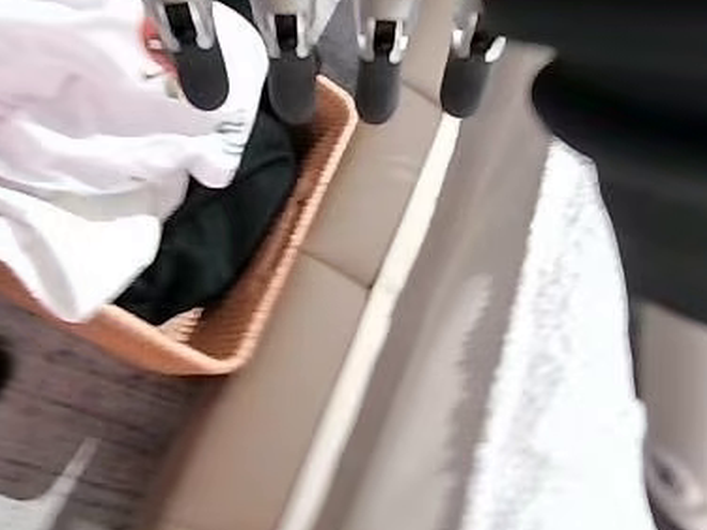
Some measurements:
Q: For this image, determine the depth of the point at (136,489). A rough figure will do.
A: Roughly 0.62 m.
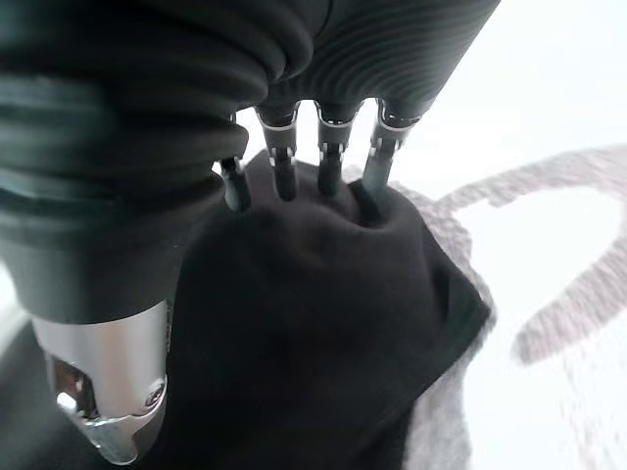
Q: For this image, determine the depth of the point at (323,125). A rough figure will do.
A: Roughly 0.12 m.
